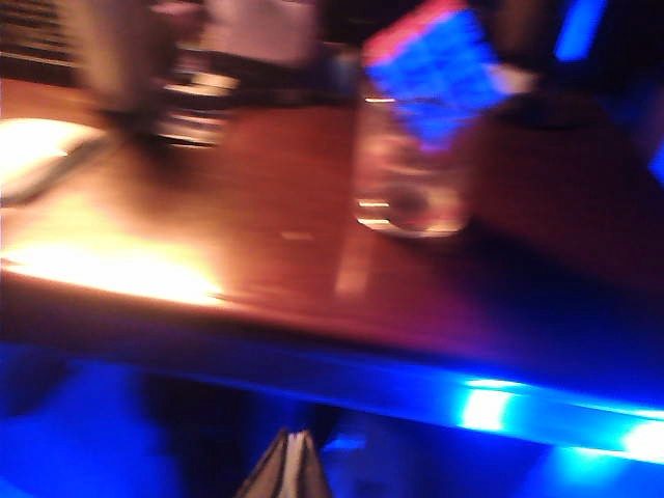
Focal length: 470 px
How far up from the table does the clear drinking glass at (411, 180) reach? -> 94 mm
